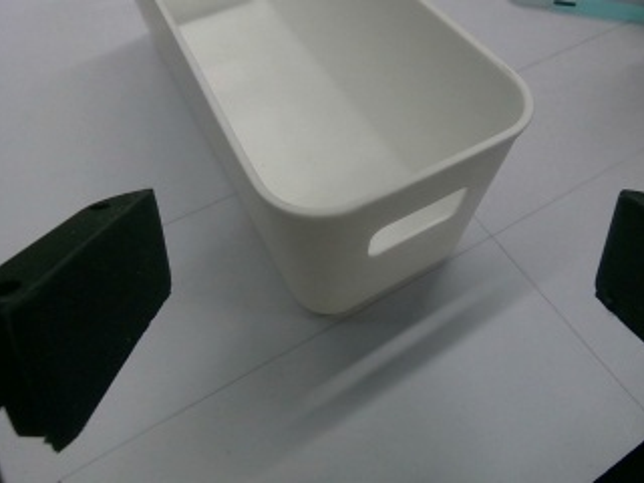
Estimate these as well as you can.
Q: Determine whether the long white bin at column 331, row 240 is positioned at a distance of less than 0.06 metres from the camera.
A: No
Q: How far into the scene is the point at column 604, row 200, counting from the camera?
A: 0.228 metres
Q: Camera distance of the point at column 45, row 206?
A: 0.247 metres
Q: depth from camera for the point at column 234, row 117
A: 0.272 metres
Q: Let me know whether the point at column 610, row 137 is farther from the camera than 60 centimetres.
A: No
